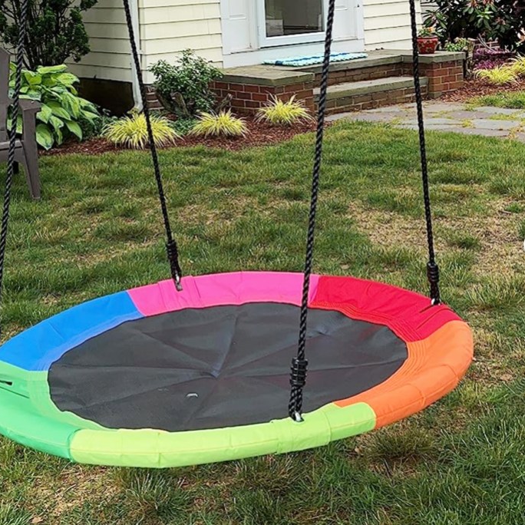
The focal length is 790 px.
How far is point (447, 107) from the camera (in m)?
7.426
